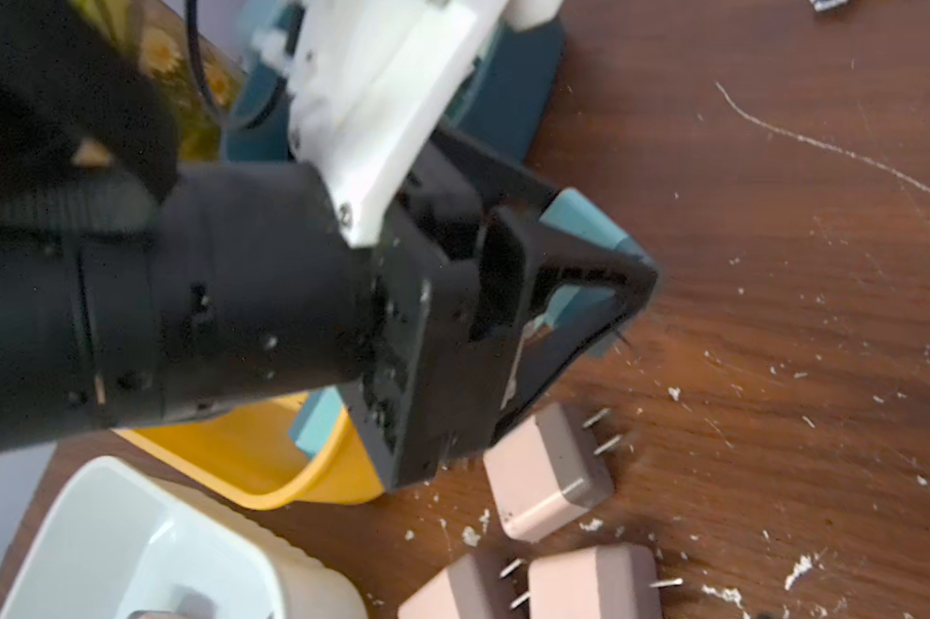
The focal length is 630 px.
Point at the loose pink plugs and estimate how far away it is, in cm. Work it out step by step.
Pixel: (597, 611)
Edge pixels: (531, 615), (660, 608)
Span in pixels = √((660 - 531)² + (615 - 608)²) = 129 px
Physical span ≈ 5.0 cm
Distance = focal length · physical span / span in pixels = 630 · 5.0 / 129 = 24.4 cm
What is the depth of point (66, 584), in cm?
38.9
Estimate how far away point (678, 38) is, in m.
0.372
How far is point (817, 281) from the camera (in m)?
0.270
